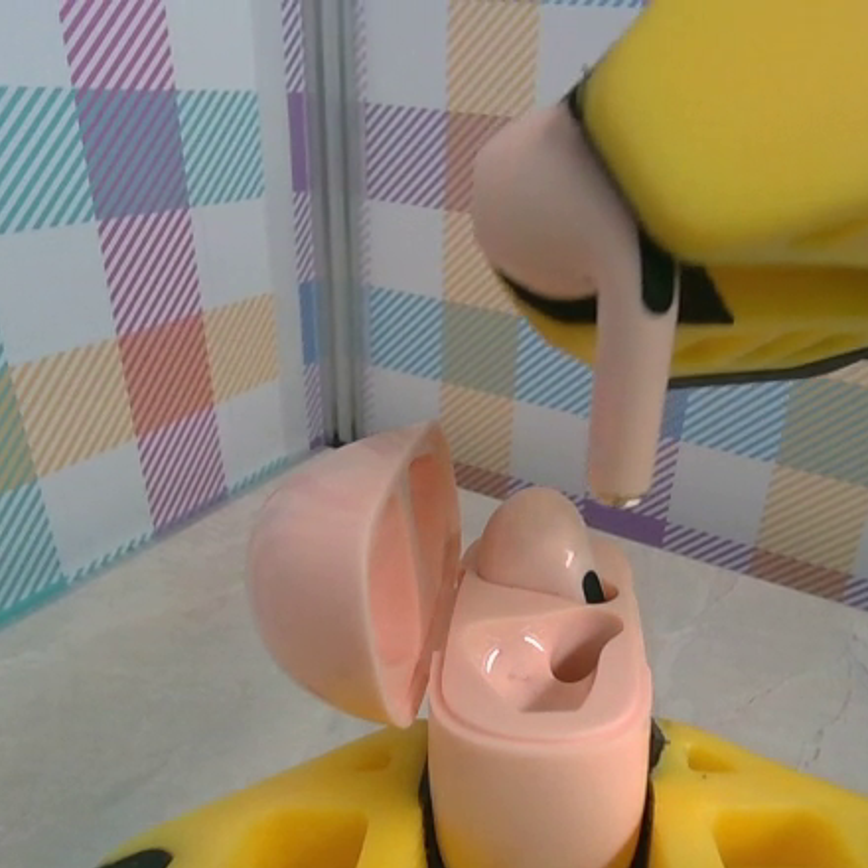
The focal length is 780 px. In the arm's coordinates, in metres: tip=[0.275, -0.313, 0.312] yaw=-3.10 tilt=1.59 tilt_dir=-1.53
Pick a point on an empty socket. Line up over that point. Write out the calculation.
Empty socket: pixel (575, 661)
Where the gripper would land: (539, 769)
Gap right in the image ~ 0.003 m
Gap up in the image ~ -0.003 m
Image right, in the arm's axes = (cos(yaw), sin(yaw)) = (cos(-3.10), sin(-3.10)) = (-0.999, -0.042)
Image up, in the arm's axes = (-sin(yaw), cos(yaw)) = (0.042, -0.999)
Move = gap right * image right + gap up * image up = 0.003 * (-0.999, -0.042) + (-0.003) * (0.042, -0.999) = (-0.003, 0.003) m
New position = tip + move = (0.275, -0.313) + (-0.003, 0.003) = (0.272, -0.310) m
Length of the move = sqrt((-0.003)**2 + 0.003**2) = 0.004 m
Lined up to begin with (within 0.02 m)? 0.004 < 0.02, so yes
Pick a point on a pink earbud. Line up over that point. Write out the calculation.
Pink earbud: pixel (626, 365)
Where the gripper would land: (539, 769)
Gap right in the image ~ 0.004 m
Gap up in the image ~ -0.009 m, ignoring height (the point only appears above the landing spot because of the viewpoint)
Image right, in the arm's axes = (cos(yaw), sin(yaw)) = (cos(-3.10), sin(-3.10)) = (-0.999, -0.042)
Image up, in the arm's axes = (-sin(yaw), cos(yaw)) = (0.042, -0.999)
Move = gap right * image right + gap up * image up = 0.004 * (-0.999, -0.042) + (-0.009) * (0.042, -0.999) = (-0.004, 0.009) m
New position = tip + move = (0.275, -0.313) + (-0.004, 0.009) = (0.271, -0.304) m
Length of the move = sqrt((-0.004)**2 + 0.009**2) = 0.010 m
Lined up to begin with (within 0.02 m)? 0.010 < 0.02, so yes
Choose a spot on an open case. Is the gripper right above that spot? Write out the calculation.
Open case: pixel (535, 750)
Where the gripper would land: (539, 769)
Gap right in the image ~ -0.002 m
Gap up in the image ~ -0.020 m, ignoring height (the point only appears above the landing spot because of the viewpoint)
Image right, in the arm's axes = (cos(yaw), sin(yaw)) = (cos(-3.10), sin(-3.10)) = (-0.999, -0.042)
Image up, in the arm's axes = (-sin(yaw), cos(yaw)) = (0.042, -0.999)
Move = gap right * image right + gap up * image up = -0.002 * (-0.999, -0.042) + (-0.020) * (0.042, -0.999) = (0.001, 0.020) m
New position = tip + move = (0.275, -0.313) + (0.001, 0.020) = (0.276, -0.293) m
Length of the move = sqrt(0.001**2 + 0.020**2) = 0.02002 m
Lined up (within 0.02 m)? 0.02002 >= 0.02, so no
